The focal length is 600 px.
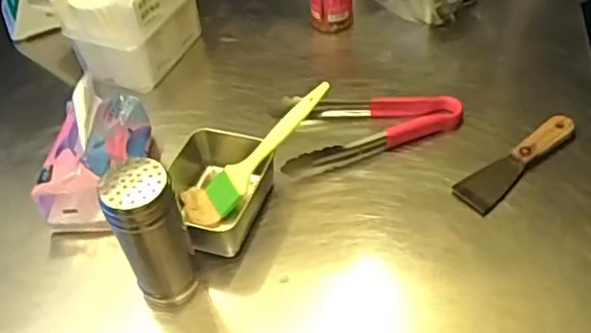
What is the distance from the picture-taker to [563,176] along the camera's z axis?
0.67 m

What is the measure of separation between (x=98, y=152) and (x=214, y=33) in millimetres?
362

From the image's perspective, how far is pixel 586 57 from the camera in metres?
0.83

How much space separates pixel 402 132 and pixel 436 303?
0.22 m

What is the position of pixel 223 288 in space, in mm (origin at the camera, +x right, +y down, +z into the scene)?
(-76, 128, 635)

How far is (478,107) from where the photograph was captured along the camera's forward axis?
771 mm

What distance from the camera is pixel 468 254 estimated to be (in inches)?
24.77

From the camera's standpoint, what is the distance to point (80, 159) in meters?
0.65

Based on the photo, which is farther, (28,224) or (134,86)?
(134,86)

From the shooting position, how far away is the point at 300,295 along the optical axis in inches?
24.84

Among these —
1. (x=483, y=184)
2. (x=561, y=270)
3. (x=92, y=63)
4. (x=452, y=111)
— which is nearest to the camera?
(x=561, y=270)

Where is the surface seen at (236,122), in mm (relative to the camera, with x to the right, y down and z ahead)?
(-77, -59, 796)

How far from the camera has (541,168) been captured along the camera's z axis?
2.224ft

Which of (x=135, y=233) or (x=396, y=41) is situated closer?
(x=135, y=233)

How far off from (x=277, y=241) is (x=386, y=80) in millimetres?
297

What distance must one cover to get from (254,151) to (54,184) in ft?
0.70

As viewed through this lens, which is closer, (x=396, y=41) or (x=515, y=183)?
(x=515, y=183)

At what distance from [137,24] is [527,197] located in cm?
51.3

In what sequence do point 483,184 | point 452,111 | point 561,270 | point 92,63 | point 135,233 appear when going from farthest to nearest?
point 92,63
point 452,111
point 483,184
point 561,270
point 135,233

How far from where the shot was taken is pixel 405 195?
2.229 feet

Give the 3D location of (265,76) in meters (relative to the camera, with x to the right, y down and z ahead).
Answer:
(-0.042, -0.127, 0.852)

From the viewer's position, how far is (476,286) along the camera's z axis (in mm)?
599

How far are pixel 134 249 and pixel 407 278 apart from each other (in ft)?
0.88
